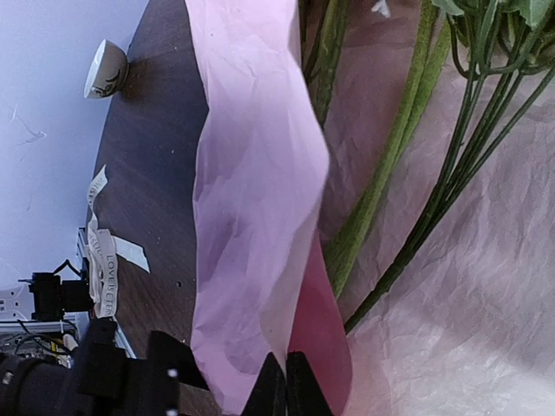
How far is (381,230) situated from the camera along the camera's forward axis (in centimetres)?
14.1

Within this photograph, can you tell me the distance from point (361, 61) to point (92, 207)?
545 mm

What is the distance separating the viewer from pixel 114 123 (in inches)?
18.33

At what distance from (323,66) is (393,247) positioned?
11.8 cm

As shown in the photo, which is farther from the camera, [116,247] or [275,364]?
[116,247]

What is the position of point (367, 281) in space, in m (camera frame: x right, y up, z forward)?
(0.044, -0.038, 0.144)

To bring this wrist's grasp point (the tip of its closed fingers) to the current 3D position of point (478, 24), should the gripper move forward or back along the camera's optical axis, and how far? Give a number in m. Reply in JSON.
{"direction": "back", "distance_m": 0.022}

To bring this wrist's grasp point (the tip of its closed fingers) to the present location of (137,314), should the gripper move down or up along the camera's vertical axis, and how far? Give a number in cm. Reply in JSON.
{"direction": "down", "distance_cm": 8.6}

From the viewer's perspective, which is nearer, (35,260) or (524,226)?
(524,226)

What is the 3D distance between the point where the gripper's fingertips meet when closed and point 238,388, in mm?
43

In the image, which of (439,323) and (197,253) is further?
(197,253)

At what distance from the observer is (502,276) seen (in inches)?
3.93

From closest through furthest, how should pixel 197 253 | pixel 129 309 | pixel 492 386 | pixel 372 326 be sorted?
pixel 492 386 → pixel 372 326 → pixel 197 253 → pixel 129 309

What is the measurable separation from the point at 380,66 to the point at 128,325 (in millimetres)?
424

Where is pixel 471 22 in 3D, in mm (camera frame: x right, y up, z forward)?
(68, 66, 76)

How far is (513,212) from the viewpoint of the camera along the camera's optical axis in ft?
0.326

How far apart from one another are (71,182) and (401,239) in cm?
70.7

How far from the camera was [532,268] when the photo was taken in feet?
0.299

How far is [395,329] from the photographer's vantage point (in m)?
0.130

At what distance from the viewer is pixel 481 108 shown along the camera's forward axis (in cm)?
10.9

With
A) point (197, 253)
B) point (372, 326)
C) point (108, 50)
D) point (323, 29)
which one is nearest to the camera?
point (372, 326)

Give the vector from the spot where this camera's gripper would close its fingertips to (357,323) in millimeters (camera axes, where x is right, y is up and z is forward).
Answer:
(39, -8, 52)

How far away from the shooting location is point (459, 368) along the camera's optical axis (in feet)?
0.347

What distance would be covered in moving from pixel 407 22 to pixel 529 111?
84mm

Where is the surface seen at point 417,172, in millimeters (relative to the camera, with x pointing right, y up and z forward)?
(65, 16, 131)

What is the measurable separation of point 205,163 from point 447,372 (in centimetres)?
22.3

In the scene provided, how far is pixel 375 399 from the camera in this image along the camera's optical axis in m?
0.131
